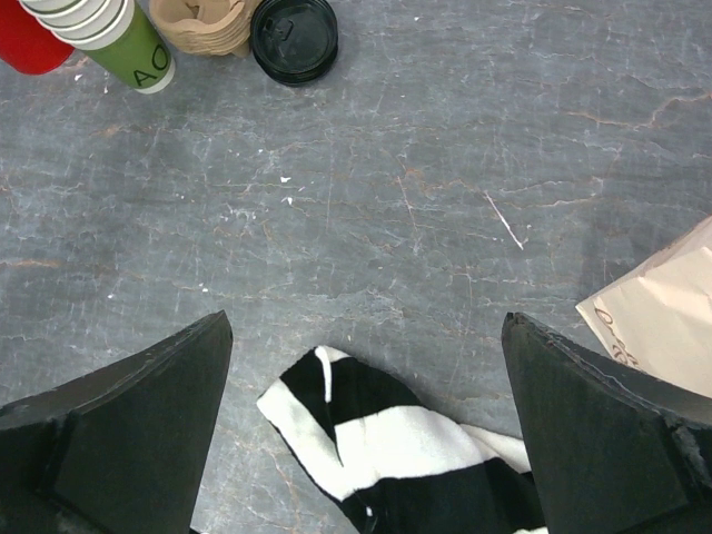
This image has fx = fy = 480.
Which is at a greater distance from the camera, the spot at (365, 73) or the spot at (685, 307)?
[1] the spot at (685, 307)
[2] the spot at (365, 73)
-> 2
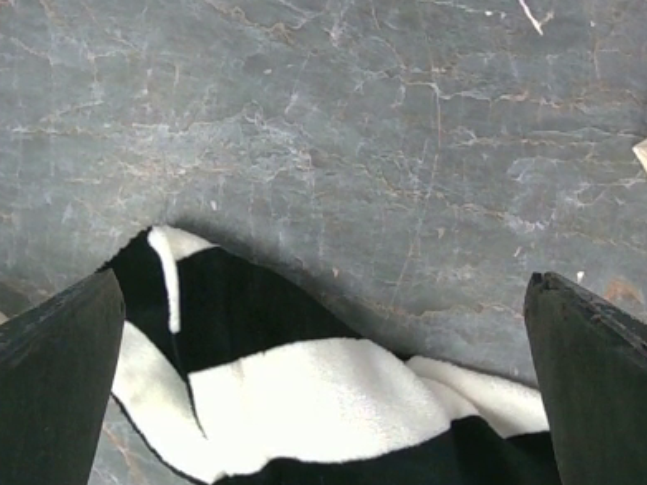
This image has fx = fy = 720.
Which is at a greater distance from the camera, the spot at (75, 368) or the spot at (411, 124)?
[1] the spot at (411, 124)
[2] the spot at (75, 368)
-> 1
